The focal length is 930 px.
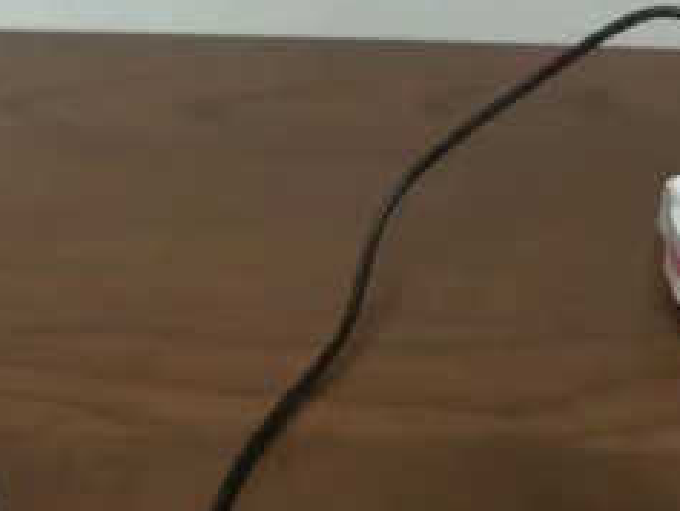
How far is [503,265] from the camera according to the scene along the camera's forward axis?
1.328ft

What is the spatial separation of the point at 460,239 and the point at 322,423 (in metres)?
0.12

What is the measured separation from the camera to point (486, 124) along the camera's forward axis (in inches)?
20.16

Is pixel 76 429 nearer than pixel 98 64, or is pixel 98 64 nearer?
pixel 76 429

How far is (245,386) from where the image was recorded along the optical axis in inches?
13.83

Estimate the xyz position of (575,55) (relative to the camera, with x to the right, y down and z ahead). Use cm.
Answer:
(14.8, -12.5, 56.4)

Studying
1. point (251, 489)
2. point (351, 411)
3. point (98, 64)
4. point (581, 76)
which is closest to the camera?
point (251, 489)

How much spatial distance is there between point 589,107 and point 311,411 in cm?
27.7

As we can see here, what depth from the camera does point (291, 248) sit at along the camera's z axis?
42.2 centimetres

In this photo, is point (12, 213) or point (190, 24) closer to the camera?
point (12, 213)

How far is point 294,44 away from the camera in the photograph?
60.9 centimetres

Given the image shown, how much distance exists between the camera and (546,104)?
20.80 inches

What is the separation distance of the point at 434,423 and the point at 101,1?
0.41 m

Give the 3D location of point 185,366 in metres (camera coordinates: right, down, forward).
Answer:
(-0.057, 0.041, 0.362)

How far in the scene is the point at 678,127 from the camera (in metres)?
0.50

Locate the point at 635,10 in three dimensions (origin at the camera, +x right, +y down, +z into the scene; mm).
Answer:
(194, -161, 584)

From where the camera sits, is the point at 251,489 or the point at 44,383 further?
the point at 44,383

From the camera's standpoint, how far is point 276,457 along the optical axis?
1.061 feet

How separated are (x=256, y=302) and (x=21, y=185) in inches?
6.28

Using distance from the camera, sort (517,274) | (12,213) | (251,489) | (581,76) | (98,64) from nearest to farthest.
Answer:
(251,489) < (517,274) < (12,213) < (581,76) < (98,64)

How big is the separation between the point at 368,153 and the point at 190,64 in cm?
16.1

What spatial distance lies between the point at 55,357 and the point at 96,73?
0.854ft

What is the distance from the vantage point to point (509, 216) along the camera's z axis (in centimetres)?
43.4
